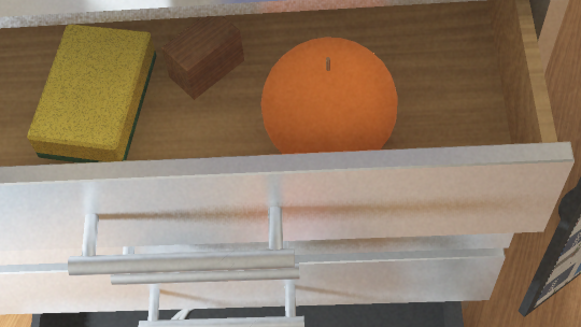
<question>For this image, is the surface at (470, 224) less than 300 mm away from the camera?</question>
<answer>no</answer>
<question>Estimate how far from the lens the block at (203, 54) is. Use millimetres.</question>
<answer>Maybe 585 mm.</answer>
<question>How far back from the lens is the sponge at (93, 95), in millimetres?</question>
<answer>About 585 mm.</answer>
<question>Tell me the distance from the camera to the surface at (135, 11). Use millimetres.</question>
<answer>About 530 mm from the camera.</answer>
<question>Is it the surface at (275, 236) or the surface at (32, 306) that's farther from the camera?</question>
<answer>That would be the surface at (32, 306).</answer>
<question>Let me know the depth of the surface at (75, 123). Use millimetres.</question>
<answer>Approximately 576 mm.</answer>
